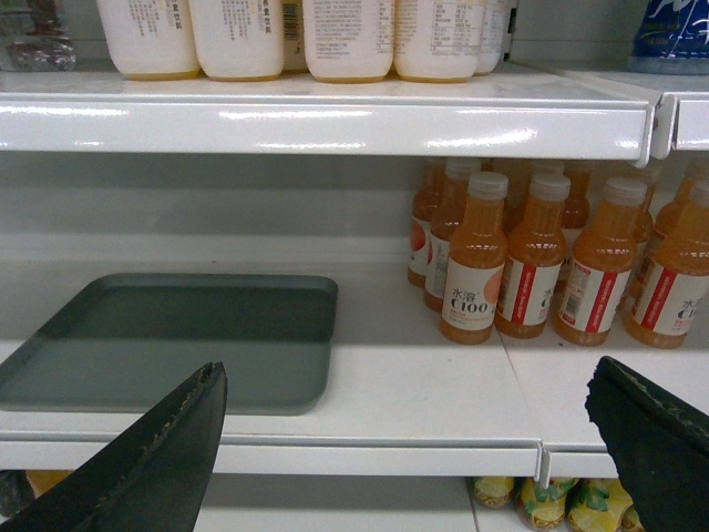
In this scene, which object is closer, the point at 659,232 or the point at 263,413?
the point at 263,413

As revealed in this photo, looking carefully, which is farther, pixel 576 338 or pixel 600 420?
pixel 576 338

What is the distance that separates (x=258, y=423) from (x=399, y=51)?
34.0 cm

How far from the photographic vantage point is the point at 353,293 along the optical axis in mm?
627

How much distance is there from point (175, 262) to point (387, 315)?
359mm

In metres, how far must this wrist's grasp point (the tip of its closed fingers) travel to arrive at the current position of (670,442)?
0.051

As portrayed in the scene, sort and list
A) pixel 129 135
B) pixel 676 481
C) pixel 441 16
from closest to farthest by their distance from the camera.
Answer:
pixel 676 481 < pixel 129 135 < pixel 441 16

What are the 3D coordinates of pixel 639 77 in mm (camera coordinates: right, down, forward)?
(229, -164, 364)

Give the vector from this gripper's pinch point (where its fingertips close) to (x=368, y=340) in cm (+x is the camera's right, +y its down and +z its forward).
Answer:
(-0.2, 5.6, 43.2)

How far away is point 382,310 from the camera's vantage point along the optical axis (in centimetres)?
58.9

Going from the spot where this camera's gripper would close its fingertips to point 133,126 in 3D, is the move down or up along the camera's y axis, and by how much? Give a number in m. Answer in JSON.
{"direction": "up", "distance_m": 0.108}

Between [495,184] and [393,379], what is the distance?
0.230 metres

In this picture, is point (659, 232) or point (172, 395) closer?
point (172, 395)

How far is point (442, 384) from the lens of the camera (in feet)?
1.547

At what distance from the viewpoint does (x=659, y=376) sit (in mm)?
487

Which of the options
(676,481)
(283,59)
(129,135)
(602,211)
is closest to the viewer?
(676,481)

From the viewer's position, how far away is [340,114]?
0.870 feet

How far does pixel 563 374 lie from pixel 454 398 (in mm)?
135

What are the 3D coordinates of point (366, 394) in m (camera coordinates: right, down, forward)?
(0.004, 0.121, 0.454)

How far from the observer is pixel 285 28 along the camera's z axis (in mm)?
335

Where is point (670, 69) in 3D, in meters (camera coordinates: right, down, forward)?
(0.273, -0.183, 0.392)

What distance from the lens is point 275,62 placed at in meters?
0.328

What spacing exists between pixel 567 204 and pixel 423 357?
252mm

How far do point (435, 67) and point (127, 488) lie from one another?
319 millimetres

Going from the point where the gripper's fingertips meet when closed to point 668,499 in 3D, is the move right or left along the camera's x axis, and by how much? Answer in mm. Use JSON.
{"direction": "right", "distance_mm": 45}

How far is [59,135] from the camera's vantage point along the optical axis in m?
0.252

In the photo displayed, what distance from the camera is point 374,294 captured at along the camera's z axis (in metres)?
0.624
